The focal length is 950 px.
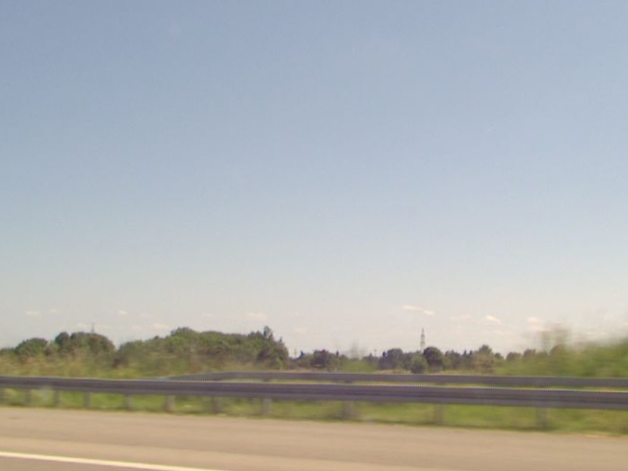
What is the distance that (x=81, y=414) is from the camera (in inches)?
794

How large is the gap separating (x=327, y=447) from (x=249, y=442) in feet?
4.45

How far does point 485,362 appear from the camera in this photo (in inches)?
862

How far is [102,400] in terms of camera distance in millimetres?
24546

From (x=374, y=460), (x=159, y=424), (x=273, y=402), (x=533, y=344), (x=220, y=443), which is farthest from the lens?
(x=273, y=402)

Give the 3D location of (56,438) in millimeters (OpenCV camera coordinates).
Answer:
(-4135, 3131, 15045)

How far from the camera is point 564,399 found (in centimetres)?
1589

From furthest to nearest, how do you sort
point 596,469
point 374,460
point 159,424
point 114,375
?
point 114,375 → point 159,424 → point 374,460 → point 596,469

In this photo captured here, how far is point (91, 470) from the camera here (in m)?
11.2

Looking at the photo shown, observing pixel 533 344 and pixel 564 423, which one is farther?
pixel 533 344

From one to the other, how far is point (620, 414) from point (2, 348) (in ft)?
68.4

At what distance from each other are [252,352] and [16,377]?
7.35 m

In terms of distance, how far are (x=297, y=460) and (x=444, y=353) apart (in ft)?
31.6

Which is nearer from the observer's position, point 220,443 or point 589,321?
point 220,443

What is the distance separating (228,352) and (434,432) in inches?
476

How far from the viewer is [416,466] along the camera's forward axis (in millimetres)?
11493

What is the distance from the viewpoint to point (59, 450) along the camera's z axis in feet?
43.8

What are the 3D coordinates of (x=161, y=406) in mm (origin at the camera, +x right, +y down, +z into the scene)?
(-3497, 3759, 21472)

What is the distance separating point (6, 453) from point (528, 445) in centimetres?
755

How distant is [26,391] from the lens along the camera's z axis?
76.3 ft

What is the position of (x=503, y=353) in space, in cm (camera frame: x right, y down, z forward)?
(430, 254, 2113)

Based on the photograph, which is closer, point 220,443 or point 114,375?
point 220,443

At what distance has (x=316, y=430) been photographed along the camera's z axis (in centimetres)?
1638
